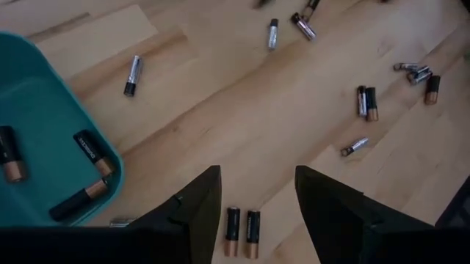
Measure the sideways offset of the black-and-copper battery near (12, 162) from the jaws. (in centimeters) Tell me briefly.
20.3 cm left, roughly.
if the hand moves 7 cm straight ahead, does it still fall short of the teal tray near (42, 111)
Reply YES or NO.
YES
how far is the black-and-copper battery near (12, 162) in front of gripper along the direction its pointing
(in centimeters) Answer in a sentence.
That'd be 8.4 cm.
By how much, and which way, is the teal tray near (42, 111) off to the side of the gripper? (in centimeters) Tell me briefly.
19.4 cm left, approximately.
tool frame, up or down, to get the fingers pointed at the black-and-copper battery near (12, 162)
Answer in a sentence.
It's down in the gripper's frame.
